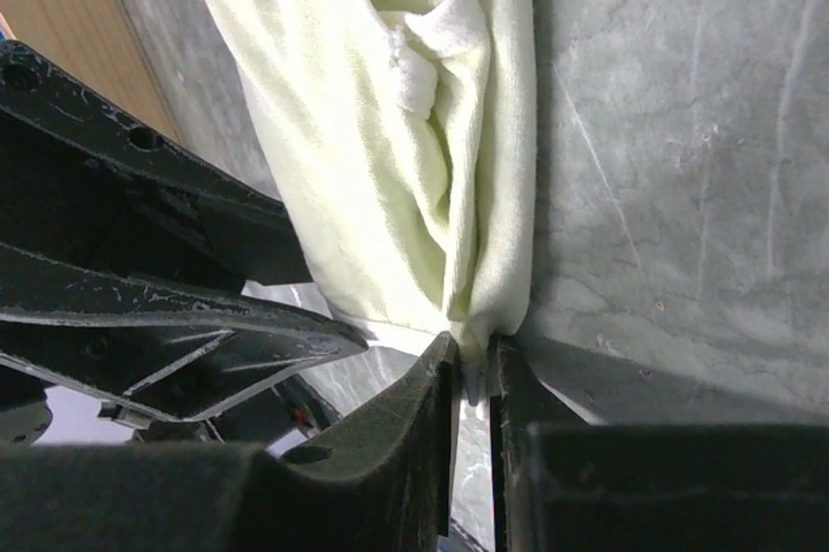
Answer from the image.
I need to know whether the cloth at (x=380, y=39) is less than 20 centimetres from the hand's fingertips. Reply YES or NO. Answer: YES.
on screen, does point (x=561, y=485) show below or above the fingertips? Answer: Below.
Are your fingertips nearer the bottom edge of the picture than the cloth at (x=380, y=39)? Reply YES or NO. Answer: YES.
